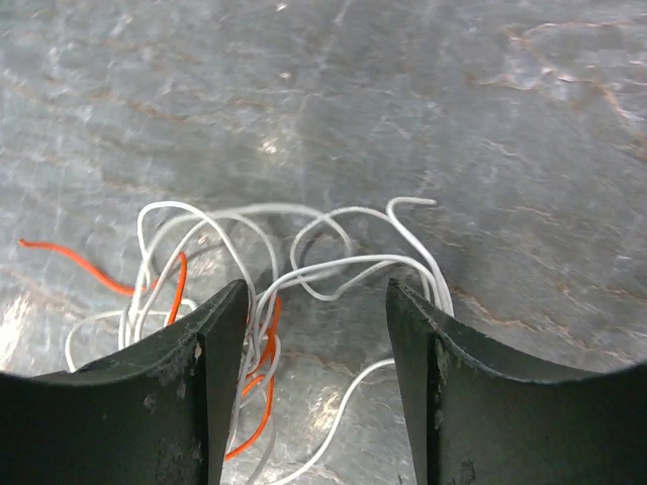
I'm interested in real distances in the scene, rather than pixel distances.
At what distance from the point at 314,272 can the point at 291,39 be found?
0.295 ft

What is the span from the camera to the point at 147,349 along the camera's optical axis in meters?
0.087

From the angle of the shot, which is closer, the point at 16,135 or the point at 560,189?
the point at 560,189

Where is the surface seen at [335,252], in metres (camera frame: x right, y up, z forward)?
(0.005, -0.004, 0.155)

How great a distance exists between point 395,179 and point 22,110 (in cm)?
16.2

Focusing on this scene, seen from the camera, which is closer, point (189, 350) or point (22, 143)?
point (189, 350)

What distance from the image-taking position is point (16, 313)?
0.582 feet

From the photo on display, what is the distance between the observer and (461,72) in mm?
143

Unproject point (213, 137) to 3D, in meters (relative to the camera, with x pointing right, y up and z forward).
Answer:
(-0.043, 0.042, 0.158)

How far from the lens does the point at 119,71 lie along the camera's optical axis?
16.1 cm

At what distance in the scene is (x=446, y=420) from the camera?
82mm

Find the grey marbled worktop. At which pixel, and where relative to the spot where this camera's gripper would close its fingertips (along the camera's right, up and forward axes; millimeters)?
(505, 101), offset (69, 69, -8)

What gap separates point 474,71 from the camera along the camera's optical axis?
0.466 ft

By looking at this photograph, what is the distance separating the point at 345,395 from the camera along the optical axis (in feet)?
0.520

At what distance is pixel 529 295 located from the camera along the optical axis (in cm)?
14.6

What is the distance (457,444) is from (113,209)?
15.5cm

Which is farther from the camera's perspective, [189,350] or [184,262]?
[184,262]

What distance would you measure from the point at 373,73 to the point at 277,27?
41 millimetres
